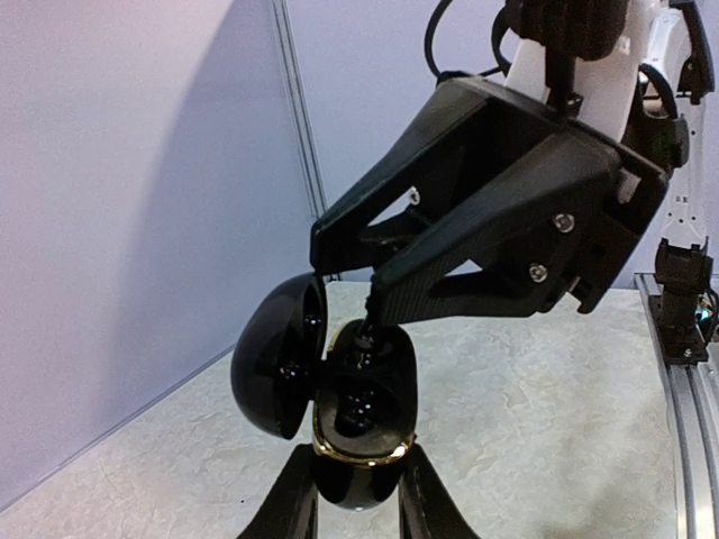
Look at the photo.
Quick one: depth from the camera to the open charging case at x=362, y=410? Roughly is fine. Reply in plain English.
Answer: The distance between the lens and the open charging case at x=362, y=410 is 8 centimeters.
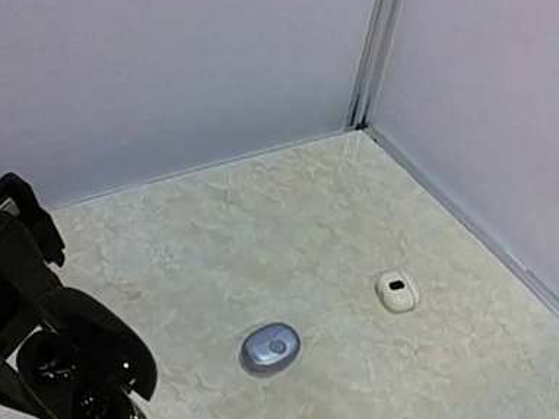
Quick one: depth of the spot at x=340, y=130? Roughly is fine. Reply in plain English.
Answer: The distance between the lens and the spot at x=340, y=130 is 91 centimeters.
